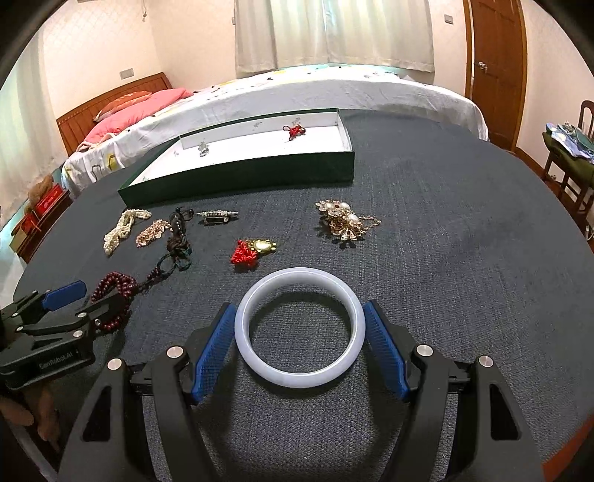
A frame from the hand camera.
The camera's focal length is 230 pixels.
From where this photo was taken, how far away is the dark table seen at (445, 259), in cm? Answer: 14.8 centimetres
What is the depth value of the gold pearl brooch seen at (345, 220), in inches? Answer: 6.8 inches
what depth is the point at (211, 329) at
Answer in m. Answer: 0.091 metres
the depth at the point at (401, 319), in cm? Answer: 12.4 centimetres
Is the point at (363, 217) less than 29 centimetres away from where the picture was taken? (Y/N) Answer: Y
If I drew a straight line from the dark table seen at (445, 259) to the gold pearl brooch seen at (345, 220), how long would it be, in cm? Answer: 8.6 centimetres
